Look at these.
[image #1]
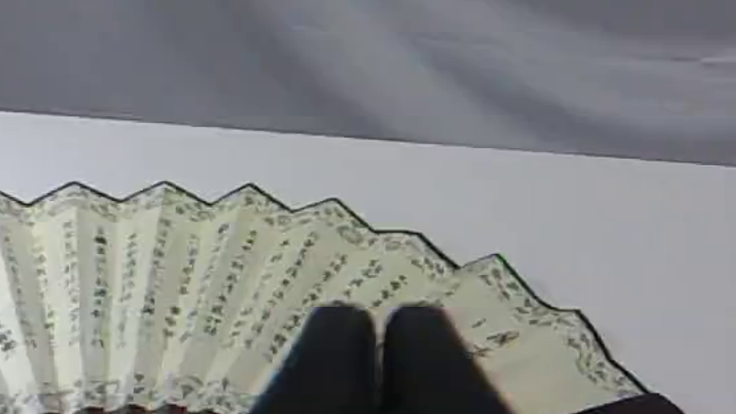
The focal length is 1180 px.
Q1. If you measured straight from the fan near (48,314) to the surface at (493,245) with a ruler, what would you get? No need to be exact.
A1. 275 mm

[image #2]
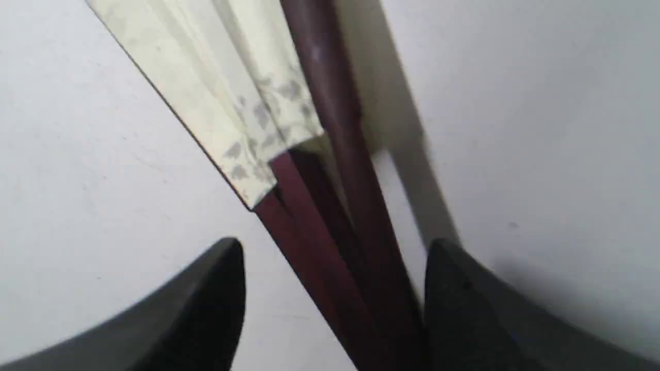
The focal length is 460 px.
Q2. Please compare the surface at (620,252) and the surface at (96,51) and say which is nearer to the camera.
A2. the surface at (620,252)

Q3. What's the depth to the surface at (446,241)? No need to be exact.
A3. 115 mm

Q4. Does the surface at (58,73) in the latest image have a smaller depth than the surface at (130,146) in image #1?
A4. yep

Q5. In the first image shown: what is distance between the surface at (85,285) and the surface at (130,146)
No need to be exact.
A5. 163 mm

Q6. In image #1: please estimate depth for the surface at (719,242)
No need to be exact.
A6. 788 mm

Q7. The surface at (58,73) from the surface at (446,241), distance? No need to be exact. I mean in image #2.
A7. 205 mm

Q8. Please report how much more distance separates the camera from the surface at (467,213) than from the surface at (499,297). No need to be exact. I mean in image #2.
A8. 51 mm

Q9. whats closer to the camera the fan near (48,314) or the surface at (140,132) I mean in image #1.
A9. the fan near (48,314)

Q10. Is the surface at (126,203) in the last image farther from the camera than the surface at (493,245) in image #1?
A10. nope

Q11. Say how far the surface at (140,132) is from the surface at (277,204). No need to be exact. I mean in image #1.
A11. 132 mm

